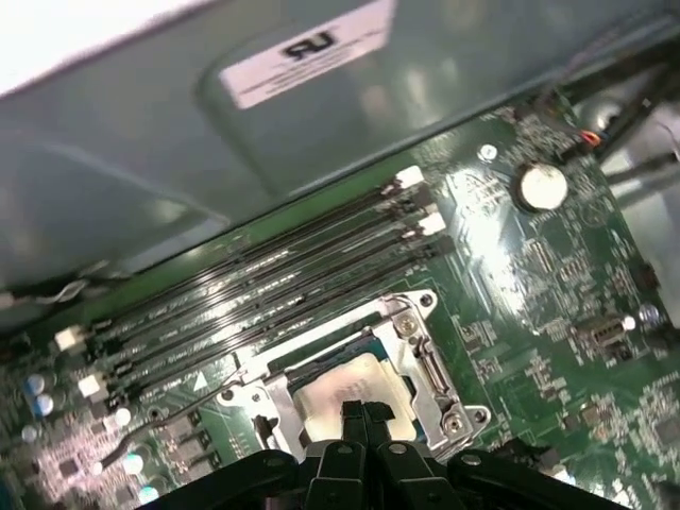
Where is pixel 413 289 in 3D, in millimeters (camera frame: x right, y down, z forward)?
(33, 13, 183)

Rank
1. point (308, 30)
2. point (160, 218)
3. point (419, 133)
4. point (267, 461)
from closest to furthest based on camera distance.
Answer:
point (308, 30)
point (267, 461)
point (160, 218)
point (419, 133)

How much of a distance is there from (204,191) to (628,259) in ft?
0.592

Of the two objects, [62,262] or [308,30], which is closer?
[308,30]

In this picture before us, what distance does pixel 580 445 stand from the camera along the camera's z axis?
0.184 m

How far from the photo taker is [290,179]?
0.151 meters

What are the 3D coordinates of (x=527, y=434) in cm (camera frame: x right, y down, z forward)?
(8.3, 7.6, 18.3)

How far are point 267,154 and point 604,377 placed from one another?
0.571 feet

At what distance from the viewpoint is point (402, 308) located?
0.179 meters

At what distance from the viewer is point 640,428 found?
18.5 centimetres

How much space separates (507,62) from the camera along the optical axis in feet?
0.432

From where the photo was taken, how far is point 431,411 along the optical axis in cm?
17.6

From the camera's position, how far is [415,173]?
0.165 m

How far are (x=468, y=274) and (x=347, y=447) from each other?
0.318ft

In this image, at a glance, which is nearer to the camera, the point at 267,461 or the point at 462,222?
the point at 267,461

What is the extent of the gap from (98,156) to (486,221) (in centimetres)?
15.3

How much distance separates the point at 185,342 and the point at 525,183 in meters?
0.159

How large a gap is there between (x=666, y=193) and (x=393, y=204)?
0.452 feet

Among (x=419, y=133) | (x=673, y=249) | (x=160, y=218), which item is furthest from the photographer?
(x=673, y=249)

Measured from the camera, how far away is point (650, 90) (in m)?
0.193

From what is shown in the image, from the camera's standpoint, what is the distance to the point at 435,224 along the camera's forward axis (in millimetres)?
166

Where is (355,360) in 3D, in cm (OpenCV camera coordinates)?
(0.7, 4.1, 17.3)

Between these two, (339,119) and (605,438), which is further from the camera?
(605,438)
